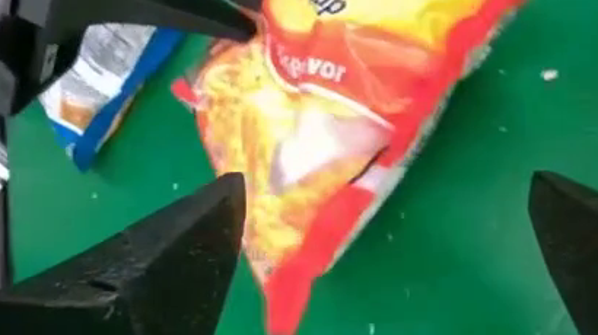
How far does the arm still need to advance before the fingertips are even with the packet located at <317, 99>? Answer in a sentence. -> The approach depth from the fingertips to the packet located at <317, 99> is about 0.039 m.
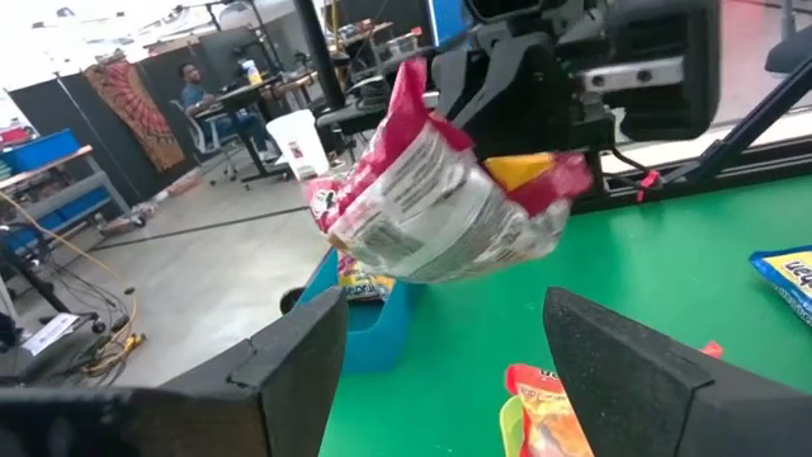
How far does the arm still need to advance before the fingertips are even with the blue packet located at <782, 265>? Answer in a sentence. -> The approach depth from the fingertips to the blue packet located at <782, 265> is about 0.233 m.
